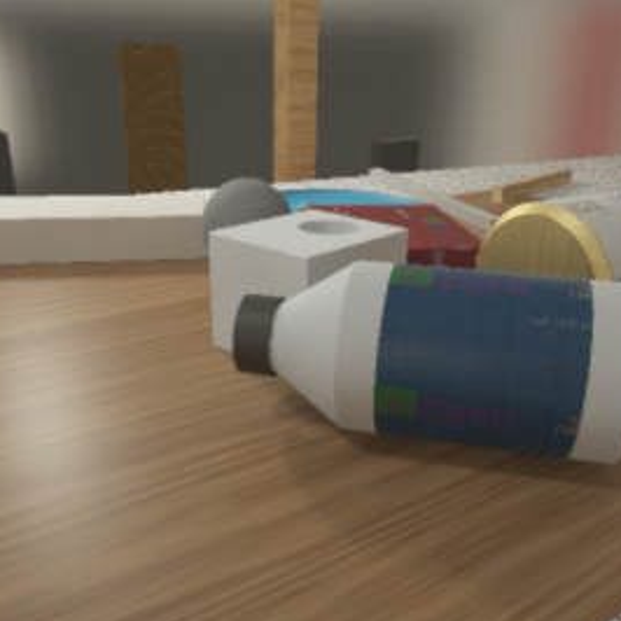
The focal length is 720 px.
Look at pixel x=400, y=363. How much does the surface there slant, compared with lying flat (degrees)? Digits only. 75
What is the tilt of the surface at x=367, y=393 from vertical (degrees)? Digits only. 8
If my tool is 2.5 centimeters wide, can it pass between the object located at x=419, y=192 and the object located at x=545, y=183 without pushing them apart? Yes
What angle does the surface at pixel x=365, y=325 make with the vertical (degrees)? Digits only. 36
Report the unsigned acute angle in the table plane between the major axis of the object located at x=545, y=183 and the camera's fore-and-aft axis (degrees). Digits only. 41
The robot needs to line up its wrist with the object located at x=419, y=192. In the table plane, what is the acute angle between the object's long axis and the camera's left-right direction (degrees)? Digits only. 73
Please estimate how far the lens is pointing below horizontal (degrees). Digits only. 20
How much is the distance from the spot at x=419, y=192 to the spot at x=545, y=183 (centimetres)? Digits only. 15.0
